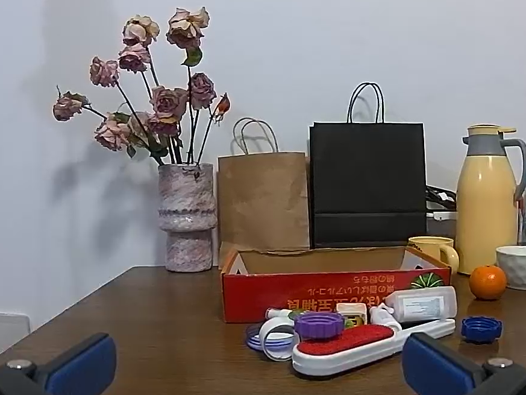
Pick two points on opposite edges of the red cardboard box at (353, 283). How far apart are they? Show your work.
True size ≈ 32.7 cm
Endpoints: (222, 287), (449, 281)
Size in the image = √((449 − 222)² + (287 − 281)²) = 227 px
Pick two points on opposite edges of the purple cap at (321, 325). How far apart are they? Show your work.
True size ≈ 5.3 cm
Endpoints: (294, 325), (344, 325)
Size in the image = 344 − 294 = 50 px
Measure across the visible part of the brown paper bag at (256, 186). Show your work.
True size ≈ 21.1 cm
Endpoints: (218, 188), (307, 185)
Size in the image = √((307 − 218)² + (188 − 185)²) = 89 px
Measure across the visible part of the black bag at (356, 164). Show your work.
True size ≈ 25.8 cm
Endpoints: (310, 166), (424, 162)
Size in the image = √((424 − 310)² + (166 − 162)²) = 114 px
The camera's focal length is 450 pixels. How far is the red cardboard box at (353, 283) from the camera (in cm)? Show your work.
Distance = focal length × true size / size in the image = 450 × 32.7 / 227 = 64.8 cm
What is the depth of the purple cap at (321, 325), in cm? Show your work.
Distance = focal length × true size / size in the image = 450 × 5.3 / 50 = 47.7 cm
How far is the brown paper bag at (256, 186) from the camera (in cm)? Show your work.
Distance = focal length × true size / size in the image = 450 × 21.1 / 89 = 106.7 cm
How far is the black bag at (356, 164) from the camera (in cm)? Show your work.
Distance = focal length × true size / size in the image = 450 × 25.8 / 114 = 101.8 cm
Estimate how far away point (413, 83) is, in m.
1.050
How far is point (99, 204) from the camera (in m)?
1.107
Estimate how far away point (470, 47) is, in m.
1.033
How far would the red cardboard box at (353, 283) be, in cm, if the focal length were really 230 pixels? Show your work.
Distance = focal length × true size / size in the image = 230 × 32.7 / 227 = 33.1 cm
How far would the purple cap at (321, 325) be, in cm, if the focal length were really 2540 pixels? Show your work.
Distance = focal length × true size / size in the image = 2540 × 5.3 / 50 = 269.2 cm
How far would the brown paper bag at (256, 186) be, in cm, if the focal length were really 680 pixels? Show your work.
Distance = focal length × true size / size in the image = 680 × 21.1 / 89 = 161.2 cm
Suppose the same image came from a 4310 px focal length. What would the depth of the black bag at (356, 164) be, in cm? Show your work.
Distance = focal length × true size / size in the image = 4310 × 25.8 / 114 = 975.4 cm
